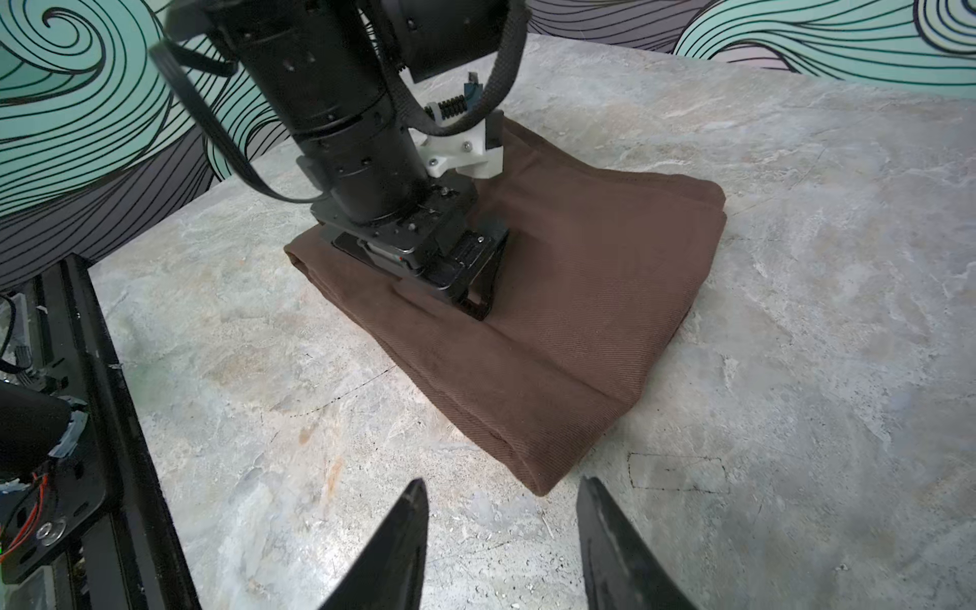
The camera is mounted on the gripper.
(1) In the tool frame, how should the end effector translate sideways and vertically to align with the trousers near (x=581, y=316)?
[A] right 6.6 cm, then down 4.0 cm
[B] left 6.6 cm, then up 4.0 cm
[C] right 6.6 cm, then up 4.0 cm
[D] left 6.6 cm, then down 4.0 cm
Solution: A
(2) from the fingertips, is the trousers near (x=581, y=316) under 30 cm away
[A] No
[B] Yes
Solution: B
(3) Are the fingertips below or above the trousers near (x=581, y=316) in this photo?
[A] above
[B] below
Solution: B
